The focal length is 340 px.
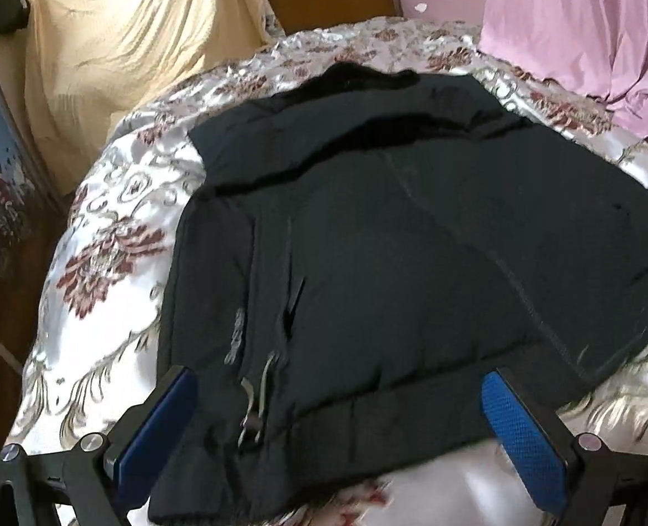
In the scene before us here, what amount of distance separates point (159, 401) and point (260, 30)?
184.2 centimetres

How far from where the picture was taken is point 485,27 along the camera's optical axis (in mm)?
822

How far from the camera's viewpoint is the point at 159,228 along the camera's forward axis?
14.61 inches

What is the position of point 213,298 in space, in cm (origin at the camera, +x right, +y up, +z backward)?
(-8.5, -2.7, -25.6)

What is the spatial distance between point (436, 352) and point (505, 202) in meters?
0.208

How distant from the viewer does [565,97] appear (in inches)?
20.70

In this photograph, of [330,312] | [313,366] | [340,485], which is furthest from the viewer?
[330,312]

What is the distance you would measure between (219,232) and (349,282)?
18.8 centimetres

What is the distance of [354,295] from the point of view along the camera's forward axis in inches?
7.50

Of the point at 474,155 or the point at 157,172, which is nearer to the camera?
the point at 474,155

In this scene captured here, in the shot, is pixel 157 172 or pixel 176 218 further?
pixel 157 172

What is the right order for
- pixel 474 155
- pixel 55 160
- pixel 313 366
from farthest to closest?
pixel 55 160, pixel 474 155, pixel 313 366

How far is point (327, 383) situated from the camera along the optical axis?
14.8 cm

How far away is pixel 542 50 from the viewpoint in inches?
26.65

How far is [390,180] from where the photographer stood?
34.8 cm

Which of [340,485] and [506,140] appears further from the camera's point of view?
[506,140]

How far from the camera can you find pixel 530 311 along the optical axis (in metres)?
0.167

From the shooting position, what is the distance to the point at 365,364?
0.154 metres

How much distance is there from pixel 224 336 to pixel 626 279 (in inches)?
10.72

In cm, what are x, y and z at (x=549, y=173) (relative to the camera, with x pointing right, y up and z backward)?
(24.5, 10.1, -30.8)

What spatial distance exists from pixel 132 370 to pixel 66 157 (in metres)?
1.357

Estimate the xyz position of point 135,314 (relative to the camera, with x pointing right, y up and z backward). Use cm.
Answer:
(-16.1, -4.3, -26.0)

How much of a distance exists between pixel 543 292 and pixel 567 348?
1.62 inches
